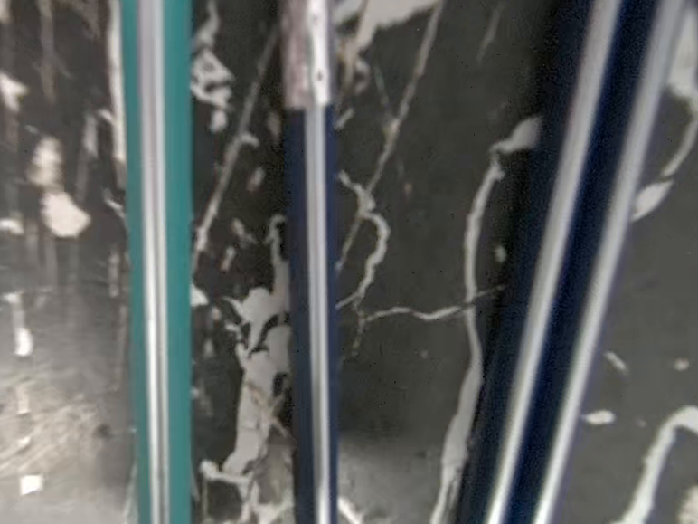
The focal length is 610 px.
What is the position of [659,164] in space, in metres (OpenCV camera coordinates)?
(0.043, -0.013, 0.108)

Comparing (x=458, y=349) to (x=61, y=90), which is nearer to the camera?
(x=61, y=90)

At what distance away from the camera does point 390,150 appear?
0.325 feet

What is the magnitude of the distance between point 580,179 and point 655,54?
16mm

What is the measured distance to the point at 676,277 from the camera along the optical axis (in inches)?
4.45

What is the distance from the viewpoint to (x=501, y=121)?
10.2cm

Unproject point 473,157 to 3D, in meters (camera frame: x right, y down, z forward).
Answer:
(0.017, -0.014, 0.102)

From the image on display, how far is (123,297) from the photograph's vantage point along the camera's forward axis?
0.313 ft

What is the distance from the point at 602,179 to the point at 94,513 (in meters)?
0.097

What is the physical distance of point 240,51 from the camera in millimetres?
91

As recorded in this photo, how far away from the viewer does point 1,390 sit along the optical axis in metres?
0.094

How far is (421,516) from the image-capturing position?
0.380ft

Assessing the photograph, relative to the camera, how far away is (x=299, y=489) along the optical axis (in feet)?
0.348

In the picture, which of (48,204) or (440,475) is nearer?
(48,204)

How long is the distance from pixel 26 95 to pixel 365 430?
0.250ft

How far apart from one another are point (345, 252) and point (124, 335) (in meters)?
0.039

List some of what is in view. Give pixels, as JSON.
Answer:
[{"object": "teal pencil", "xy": [155, 249]}]

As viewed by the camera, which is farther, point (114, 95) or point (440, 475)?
point (440, 475)
